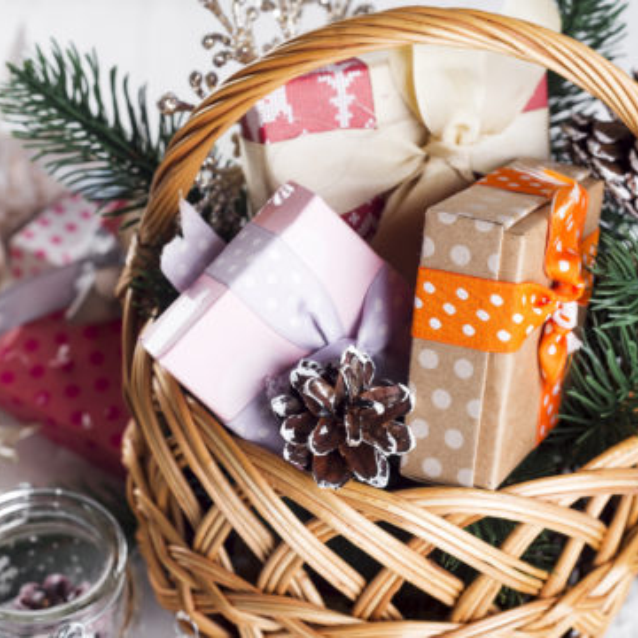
Q1. For my depth test, please say which of the orange polka dot ribbon and pixel <373, 149> is the farther object.
A1. pixel <373, 149>

Q2. Not the pixel distance, the real one: how far is the gift box located at <497, 318> from the orange polka dot ribbon located at <523, 300>?
A2. ~1.3 centimetres

Q3. Tell me the distance between the camera and the pink gift box located at <275, 309>.
A3. ~64.0 centimetres

Q4. Please compute the straight-line distance between the pink gift box located at <275, 309> and pixel <373, 149>.
A4. ~11.1 centimetres

